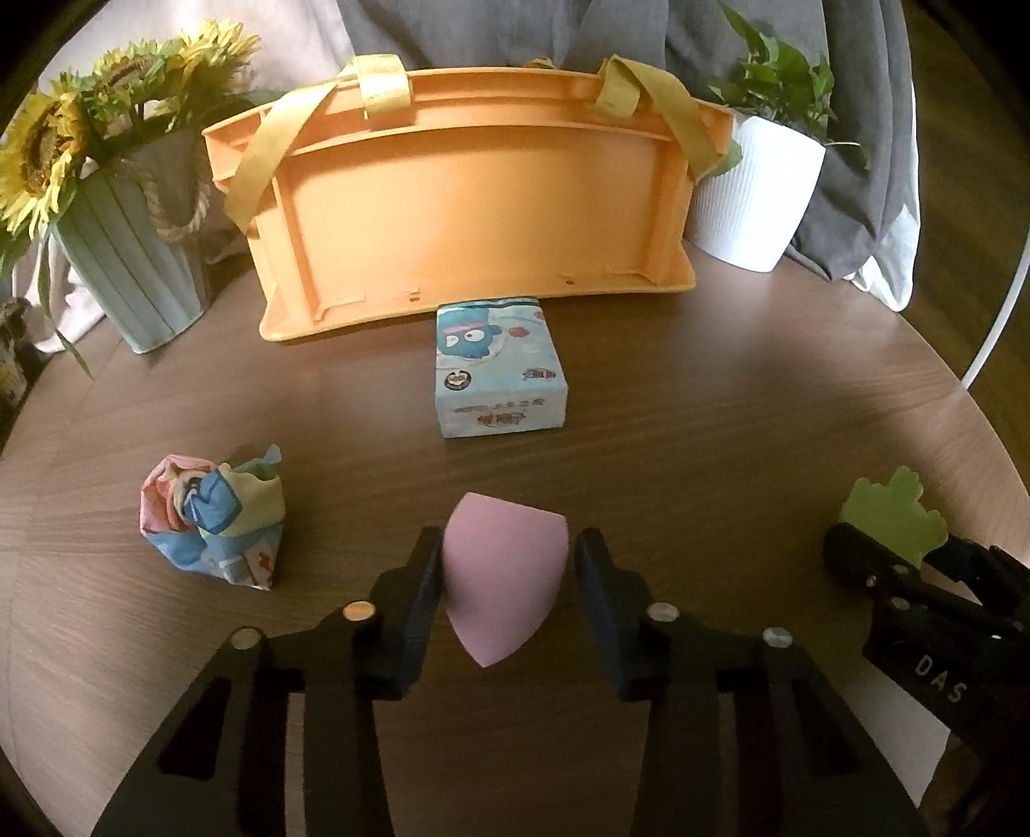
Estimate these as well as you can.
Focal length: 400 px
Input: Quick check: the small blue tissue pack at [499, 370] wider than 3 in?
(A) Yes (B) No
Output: (B) No
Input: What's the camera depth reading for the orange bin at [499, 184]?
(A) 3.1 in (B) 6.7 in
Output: (B) 6.7 in
